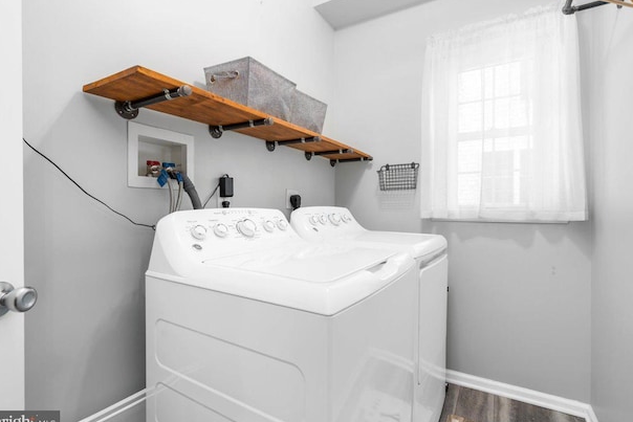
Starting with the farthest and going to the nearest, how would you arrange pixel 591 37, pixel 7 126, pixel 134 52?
pixel 591 37
pixel 134 52
pixel 7 126

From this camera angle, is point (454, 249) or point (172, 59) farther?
point (454, 249)

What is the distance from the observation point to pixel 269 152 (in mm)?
1797

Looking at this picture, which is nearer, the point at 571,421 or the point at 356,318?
the point at 356,318

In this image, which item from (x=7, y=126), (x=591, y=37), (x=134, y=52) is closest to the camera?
(x=7, y=126)

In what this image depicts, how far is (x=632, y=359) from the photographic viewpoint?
3.51ft

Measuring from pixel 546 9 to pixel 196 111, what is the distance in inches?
73.4

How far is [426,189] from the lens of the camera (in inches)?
78.5

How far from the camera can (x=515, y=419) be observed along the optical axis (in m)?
1.63

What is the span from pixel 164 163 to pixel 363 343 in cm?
99

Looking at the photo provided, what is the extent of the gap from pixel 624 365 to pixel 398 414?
2.96ft

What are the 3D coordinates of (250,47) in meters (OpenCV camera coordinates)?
(-0.34, -0.86, 1.68)

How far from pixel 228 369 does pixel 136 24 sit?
4.05 ft

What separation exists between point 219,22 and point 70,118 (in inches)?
33.1

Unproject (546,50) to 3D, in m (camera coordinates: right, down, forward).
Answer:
(1.22, -0.85, 1.65)

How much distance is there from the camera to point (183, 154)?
1.34 m

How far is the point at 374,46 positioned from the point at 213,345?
2.21 meters

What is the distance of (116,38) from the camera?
1128 mm

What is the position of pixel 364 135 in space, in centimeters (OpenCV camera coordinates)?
(35, -55, 232)

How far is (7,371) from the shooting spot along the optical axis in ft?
2.14

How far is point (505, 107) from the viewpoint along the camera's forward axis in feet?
5.79

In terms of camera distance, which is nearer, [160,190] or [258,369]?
[258,369]

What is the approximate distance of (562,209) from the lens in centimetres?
161
